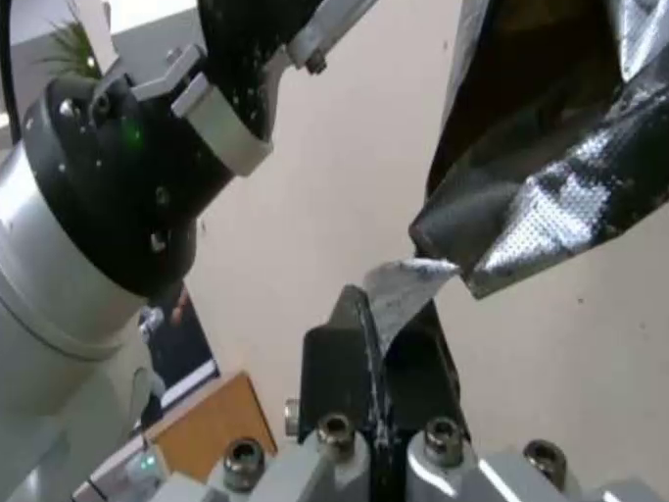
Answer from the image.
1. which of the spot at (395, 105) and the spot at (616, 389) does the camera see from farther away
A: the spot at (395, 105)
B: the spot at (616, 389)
A
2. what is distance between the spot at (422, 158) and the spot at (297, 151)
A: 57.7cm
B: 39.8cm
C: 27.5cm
C
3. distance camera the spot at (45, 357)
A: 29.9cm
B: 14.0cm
B
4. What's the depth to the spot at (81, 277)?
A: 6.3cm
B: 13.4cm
B
